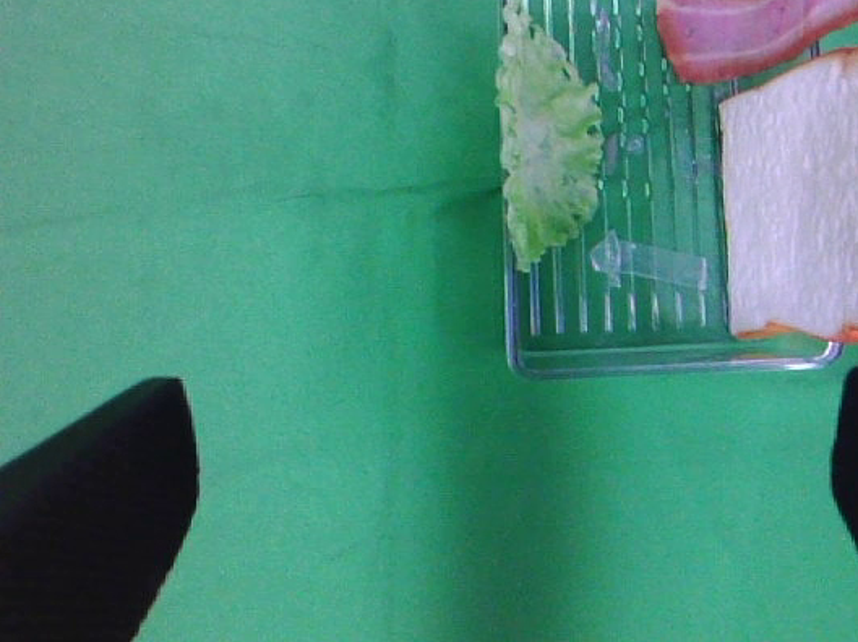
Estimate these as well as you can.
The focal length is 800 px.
the lettuce depth value: 362 mm
the green cloth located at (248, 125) left-right relation to gripper: left
side shift to align with the lettuce: right by 21 mm
